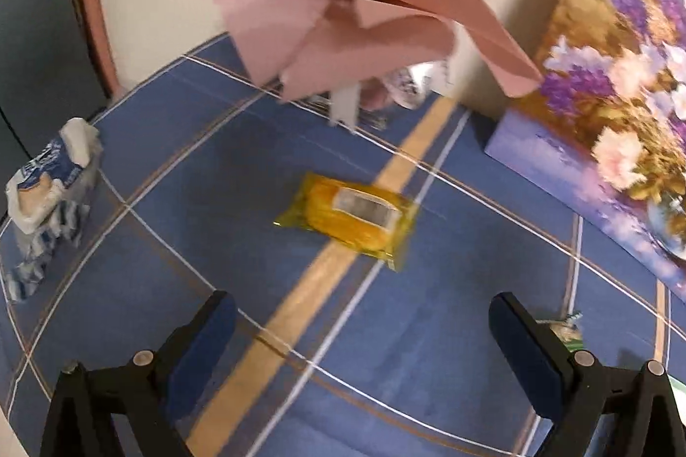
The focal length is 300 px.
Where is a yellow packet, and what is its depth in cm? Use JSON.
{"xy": [372, 219], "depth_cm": 22.4}
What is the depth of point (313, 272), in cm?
23.9
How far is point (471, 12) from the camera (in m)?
0.153
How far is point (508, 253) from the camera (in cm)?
27.4
